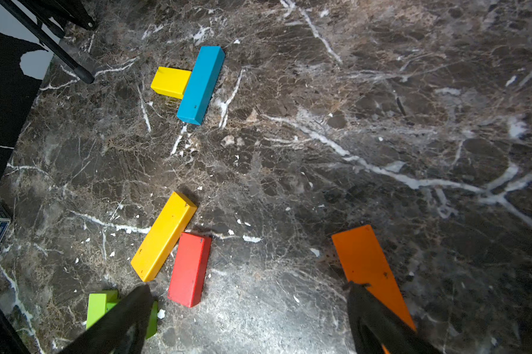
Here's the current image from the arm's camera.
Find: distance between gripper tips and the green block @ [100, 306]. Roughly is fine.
About 224 millimetres straight-line.
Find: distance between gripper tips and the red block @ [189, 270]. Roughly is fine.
About 115 millimetres straight-line.
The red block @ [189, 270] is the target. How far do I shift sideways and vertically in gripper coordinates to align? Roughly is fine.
In the tool frame, pointing the fingers straight at the red block @ [189, 270] calls for a shift of 55 millimetres to the left and 69 millimetres down.
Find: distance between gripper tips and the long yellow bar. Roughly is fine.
About 145 millimetres straight-line.
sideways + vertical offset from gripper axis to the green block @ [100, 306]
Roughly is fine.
You'd move 165 millimetres to the left and 129 millimetres down.
